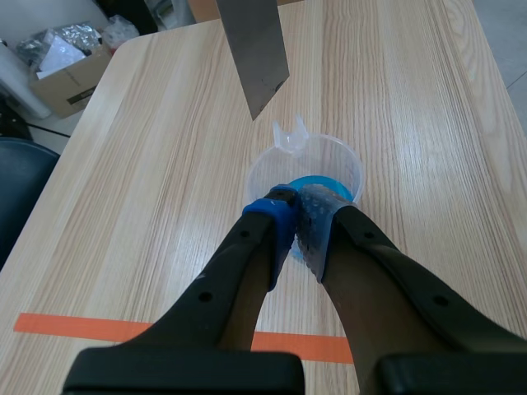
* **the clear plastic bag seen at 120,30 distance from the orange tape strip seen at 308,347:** 86.5 inches
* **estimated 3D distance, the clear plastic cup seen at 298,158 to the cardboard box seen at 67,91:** 80.9 inches
